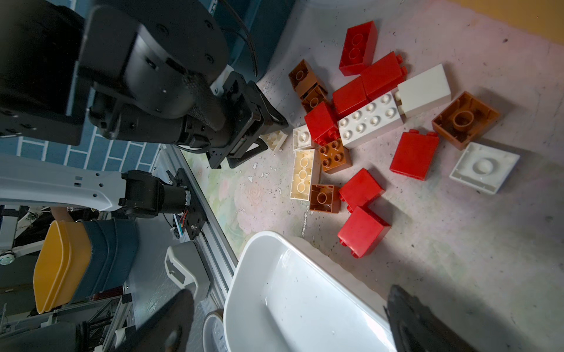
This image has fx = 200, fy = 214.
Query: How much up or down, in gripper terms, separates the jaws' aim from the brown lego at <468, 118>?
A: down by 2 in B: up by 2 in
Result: B: up by 2 in
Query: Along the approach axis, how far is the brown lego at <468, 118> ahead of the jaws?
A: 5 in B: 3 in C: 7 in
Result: A: 5 in
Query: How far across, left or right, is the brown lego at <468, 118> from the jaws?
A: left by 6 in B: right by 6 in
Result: B: right by 6 in
